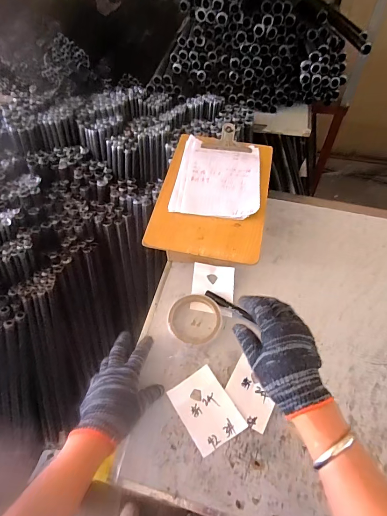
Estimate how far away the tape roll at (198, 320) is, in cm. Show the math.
Endpoints: (167, 319), (222, 319)
True size ~ 9.8 cm
Size in the image = 222 - 167 = 55 px
Focal length ~ 310 px
Depth = focal length * true size / size in the image = 310 * 9.8 / 55 = 55.2 cm
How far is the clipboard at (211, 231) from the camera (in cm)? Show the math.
Endpoints: (186, 134), (169, 259)
True size ~ 23.1 cm
Size in the image = sqrt((186 - 169)**2 + (259 - 134)**2) = 126 px
Depth = focal length * true size / size in the image = 310 * 23.1 / 126 = 56.8 cm
